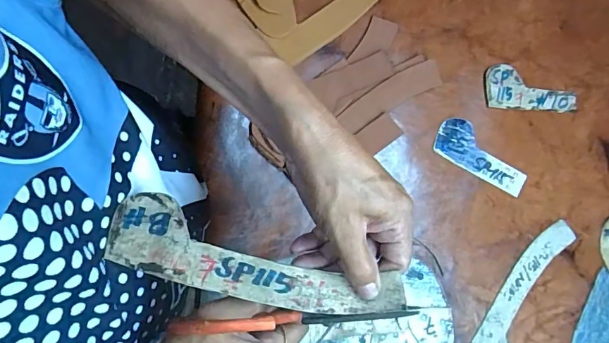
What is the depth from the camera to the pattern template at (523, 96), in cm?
54.3
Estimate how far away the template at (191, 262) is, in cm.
30.2
